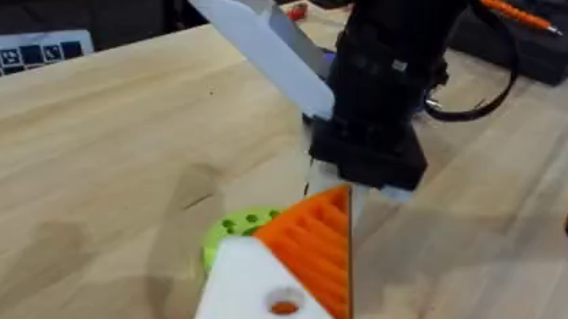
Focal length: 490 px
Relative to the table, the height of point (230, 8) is 207 mm.
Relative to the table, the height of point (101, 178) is 0 mm.
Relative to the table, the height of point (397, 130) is 150 mm.
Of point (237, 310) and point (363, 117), point (363, 117) is lower.
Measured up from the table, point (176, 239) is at 0 mm.
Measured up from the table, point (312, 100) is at 161 mm.
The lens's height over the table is 286 mm.
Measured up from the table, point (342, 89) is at 168 mm.
